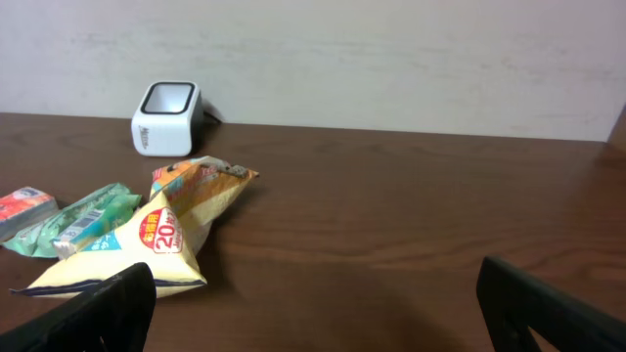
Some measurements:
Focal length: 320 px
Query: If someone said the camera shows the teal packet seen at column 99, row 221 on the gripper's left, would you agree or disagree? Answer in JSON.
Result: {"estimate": "agree"}
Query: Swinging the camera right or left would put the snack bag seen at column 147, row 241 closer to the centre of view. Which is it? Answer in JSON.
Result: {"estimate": "left"}
